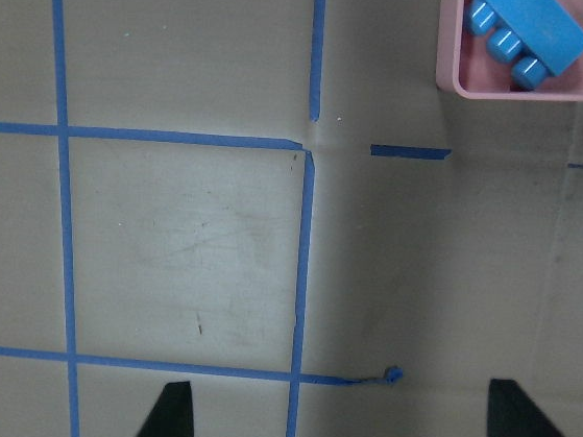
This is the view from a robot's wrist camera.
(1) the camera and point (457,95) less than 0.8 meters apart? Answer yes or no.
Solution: yes
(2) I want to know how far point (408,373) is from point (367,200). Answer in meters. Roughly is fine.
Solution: It's about 0.19 meters.
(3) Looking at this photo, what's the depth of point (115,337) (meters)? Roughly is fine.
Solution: About 0.51 meters from the camera.
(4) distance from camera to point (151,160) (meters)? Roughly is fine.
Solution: Depth: 0.47 meters.
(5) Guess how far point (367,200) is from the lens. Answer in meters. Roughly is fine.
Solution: Its depth is about 0.46 meters.
